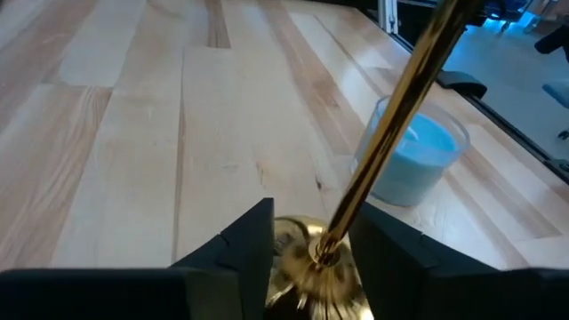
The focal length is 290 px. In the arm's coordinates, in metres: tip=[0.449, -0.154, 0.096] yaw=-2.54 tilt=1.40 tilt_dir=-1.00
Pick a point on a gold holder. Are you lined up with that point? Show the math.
Gold holder: pixel (315, 271)
Going straight down, the gripper lands at: (305, 245)
Error right in the image ≈ 0.004 m
Error up in the image ≈ -0.010 m
Image right, in the arm's axes = (cos(yaw), sin(yaw)) = (cos(-2.54), sin(-2.54)) = (-0.824, -0.566)
Image up, in the arm's axes = (-sin(yaw), cos(yaw)) = (0.566, -0.824)
Move = error right × image right + error up × image up = 0.004 × (-0.824, -0.566) + (-0.010) × (0.566, -0.824) = (-0.009, 0.006) m
Goal = tip + move = (0.449, -0.154) + (-0.009, 0.006) = (0.440, -0.148) m
Distance to move = √((-0.009)² + 0.006²) = 0.011 m
Lined up (within 0.02 m)? 0.011 < 0.02, so yes
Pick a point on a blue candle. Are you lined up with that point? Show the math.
Blue candle: pixel (429, 149)
Going straight down, the gripper lands at: (305, 245)
Error right in the image ≈ 0.062 m
Error up in the image ≈ 0.047 m
Image right, in the arm's axes = (cos(yaw), sin(yaw)) = (cos(-2.54), sin(-2.54)) = (-0.824, -0.566)
Image up, in the arm's axes = (-sin(yaw), cos(yaw)) = (0.566, -0.824)
Move = error right × image right + error up × image up = 0.062 × (-0.824, -0.566) + 0.047 × (0.566, -0.824) = (-0.024, -0.074) m
Goal = tip + move = (0.449, -0.154) + (-0.024, -0.074) = (0.425, -0.228) m
Distance to move = √((-0.024)² + (-0.074)²) = 0.078 m
Lined up (within 0.02 m)? 0.078 ≥ 0.02, so no
